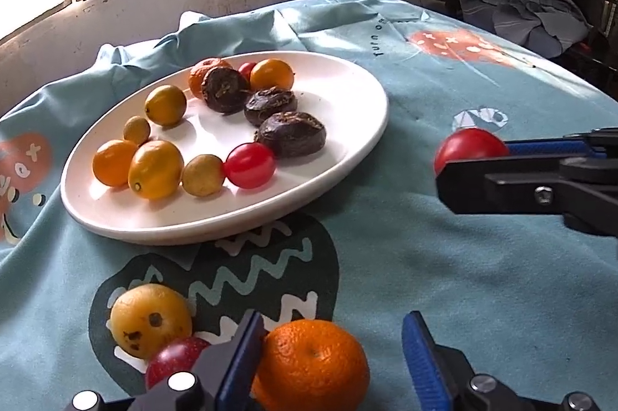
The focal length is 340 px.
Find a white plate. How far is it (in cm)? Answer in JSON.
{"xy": [336, 90], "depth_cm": 28.1}
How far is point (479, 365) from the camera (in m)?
0.14
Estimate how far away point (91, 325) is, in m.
0.15
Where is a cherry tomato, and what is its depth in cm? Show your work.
Position in the image: (249, 165)
Endpoints: (229, 154), (271, 177)
Span in pixels = sqrt((271 - 229)^2 + (177 - 154)^2) = 48 px
Actual span: about 2.9 cm
Depth = focal length * actual span / span in pixels = 340 * 2.9 / 48 = 20.5 cm
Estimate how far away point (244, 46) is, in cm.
35.3
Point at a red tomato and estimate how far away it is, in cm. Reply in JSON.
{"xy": [471, 143], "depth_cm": 11.3}
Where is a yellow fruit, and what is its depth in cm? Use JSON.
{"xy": [151, 315], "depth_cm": 12.8}
